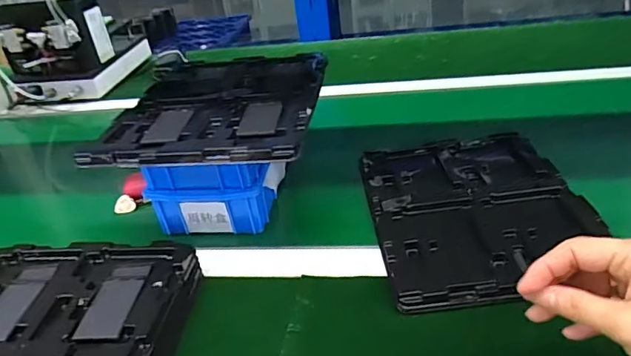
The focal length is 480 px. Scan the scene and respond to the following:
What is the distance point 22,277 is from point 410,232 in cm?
38.3

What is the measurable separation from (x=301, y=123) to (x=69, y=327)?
0.273m

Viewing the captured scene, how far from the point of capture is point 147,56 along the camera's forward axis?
115.3 cm

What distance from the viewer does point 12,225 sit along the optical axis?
3.583 ft

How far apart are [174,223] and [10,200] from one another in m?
0.735

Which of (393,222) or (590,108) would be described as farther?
(590,108)

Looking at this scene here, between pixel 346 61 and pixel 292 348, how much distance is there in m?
0.789

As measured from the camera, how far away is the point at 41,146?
1.023 meters

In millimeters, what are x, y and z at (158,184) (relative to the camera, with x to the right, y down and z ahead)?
(-173, 7, 530)

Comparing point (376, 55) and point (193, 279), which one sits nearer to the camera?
point (193, 279)

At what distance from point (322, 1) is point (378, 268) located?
2.436m

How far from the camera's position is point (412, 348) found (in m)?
0.389

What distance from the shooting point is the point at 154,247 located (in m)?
0.477

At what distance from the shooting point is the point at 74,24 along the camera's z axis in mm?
934

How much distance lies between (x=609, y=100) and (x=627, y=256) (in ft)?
4.380

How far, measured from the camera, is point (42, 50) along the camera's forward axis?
964mm

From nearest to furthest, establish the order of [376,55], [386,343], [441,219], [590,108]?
[386,343] < [441,219] < [376,55] < [590,108]

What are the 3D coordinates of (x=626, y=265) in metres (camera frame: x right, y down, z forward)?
(0.174, 0.049, 0.269)

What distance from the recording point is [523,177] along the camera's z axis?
572 mm

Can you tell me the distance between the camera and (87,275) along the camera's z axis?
1.484 feet

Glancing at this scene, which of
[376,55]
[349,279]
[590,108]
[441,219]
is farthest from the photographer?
[590,108]

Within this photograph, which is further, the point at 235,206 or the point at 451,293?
the point at 235,206

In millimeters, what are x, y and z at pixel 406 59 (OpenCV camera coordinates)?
(195, -254, 1035)
